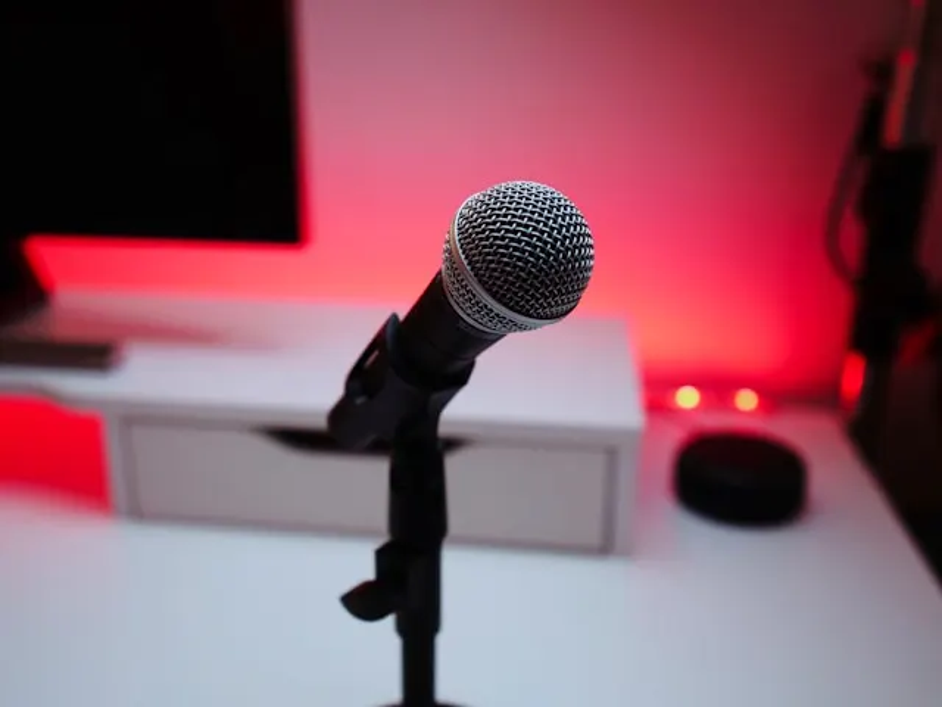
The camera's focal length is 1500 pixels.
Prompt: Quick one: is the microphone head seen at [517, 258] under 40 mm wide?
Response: No.

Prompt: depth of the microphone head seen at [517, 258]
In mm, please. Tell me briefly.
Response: Maybe 587 mm.

